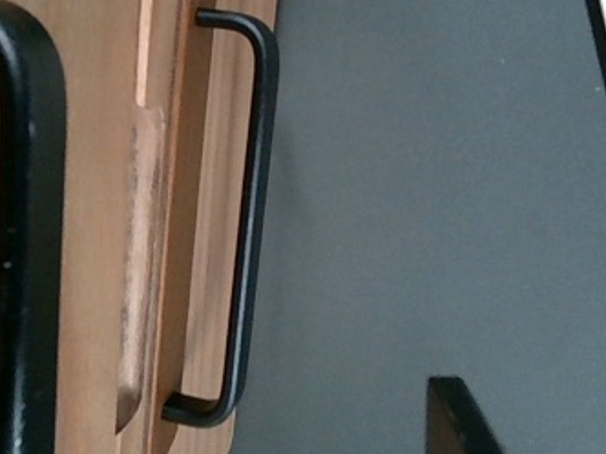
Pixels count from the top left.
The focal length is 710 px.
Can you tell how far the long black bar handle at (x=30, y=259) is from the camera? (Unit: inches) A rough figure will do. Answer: From the viewpoint of this photo, the long black bar handle at (x=30, y=259) is 5 inches away.
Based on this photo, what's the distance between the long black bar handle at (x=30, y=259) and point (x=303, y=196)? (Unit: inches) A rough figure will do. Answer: Between the long black bar handle at (x=30, y=259) and point (x=303, y=196), the distance is 11 inches.
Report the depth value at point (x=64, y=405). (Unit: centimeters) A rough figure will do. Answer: Seen from the camera, point (x=64, y=405) lies at a depth of 22 centimeters.
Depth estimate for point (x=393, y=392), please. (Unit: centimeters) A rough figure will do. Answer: In camera coordinates, point (x=393, y=392) has a depth of 42 centimeters.
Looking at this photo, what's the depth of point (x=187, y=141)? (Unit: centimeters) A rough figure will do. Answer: Point (x=187, y=141) sits 27 centimeters from the camera.
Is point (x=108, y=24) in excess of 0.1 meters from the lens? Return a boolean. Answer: true
